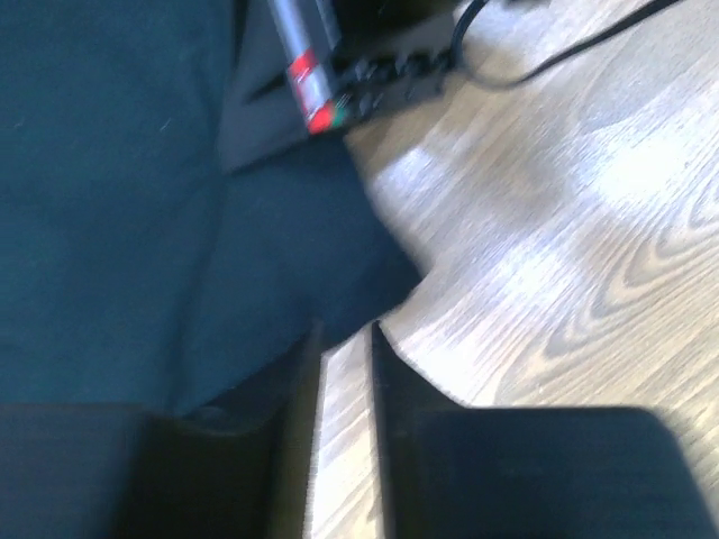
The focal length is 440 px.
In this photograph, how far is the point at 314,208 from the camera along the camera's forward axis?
204 millimetres

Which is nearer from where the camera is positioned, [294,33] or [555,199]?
[294,33]

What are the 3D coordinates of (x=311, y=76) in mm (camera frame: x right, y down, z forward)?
(-14, -55, 121)

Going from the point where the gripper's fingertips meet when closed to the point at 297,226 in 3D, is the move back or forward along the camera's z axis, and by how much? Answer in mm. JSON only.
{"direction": "forward", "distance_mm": 55}

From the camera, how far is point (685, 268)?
208 mm

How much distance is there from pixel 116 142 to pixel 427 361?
179mm

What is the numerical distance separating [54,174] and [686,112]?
29.2 cm

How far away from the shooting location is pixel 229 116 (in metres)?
0.183

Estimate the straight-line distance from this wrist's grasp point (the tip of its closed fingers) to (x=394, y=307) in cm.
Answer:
7.1

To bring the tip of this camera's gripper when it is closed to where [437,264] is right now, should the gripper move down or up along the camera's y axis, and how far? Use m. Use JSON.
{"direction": "up", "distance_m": 0.024}

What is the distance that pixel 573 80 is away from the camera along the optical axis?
0.199 metres

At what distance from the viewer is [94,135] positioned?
0.199 metres

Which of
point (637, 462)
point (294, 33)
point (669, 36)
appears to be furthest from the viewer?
point (669, 36)

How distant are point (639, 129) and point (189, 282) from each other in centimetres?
22.1

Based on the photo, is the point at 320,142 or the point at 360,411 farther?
the point at 360,411

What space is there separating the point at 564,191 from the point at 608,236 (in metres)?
0.030

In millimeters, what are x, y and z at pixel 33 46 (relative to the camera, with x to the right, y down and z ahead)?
(-147, -102, 195)

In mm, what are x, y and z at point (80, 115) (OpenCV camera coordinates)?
(-128, -73, 198)

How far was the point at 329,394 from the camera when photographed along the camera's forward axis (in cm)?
22.5

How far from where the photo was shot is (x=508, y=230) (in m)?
0.209

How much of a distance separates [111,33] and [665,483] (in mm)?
243

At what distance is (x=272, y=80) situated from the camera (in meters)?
0.159

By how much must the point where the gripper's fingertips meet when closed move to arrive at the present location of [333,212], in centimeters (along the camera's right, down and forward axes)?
(-0.7, -4.8, 5.6)

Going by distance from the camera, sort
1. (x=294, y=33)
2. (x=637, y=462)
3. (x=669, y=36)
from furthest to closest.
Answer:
(x=669, y=36) > (x=294, y=33) > (x=637, y=462)

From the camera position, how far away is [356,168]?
0.680ft
